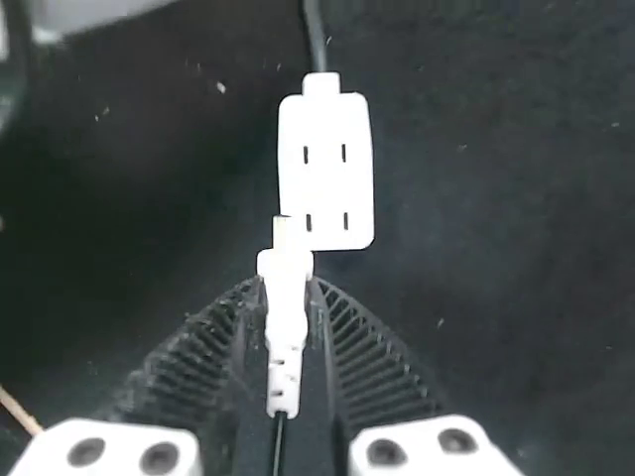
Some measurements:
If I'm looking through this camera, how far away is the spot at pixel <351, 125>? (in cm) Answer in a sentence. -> The z-distance from the camera to the spot at pixel <351, 125> is 14.3 cm.
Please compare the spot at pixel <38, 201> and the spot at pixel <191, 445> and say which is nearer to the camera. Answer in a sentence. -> Comparing the spot at pixel <38, 201> and the spot at pixel <191, 445>, the smaller distance from the camera belongs to the spot at pixel <191, 445>.
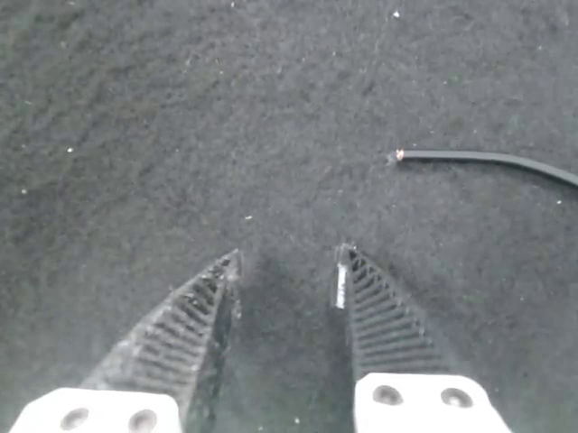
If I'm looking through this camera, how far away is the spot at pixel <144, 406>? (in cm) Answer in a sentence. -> The z-distance from the camera to the spot at pixel <144, 406> is 7.2 cm.
